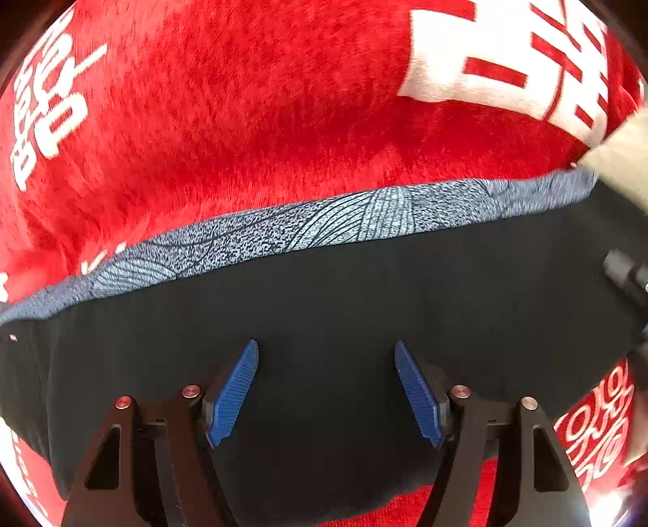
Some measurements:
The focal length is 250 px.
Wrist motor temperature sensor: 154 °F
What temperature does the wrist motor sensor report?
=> 154 °F
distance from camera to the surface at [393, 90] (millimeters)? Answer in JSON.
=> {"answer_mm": 110}
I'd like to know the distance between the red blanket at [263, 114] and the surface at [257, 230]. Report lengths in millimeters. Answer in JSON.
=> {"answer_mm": 70}
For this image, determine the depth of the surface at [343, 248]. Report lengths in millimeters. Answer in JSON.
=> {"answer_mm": 144}
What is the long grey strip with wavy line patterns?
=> It is a patterned fabric band along the edge of the black cloth.
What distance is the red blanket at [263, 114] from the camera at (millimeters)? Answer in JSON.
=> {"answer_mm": 117}
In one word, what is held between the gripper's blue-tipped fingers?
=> Nothing
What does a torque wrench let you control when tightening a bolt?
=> How much torque is applied
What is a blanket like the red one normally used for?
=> Keeping warm
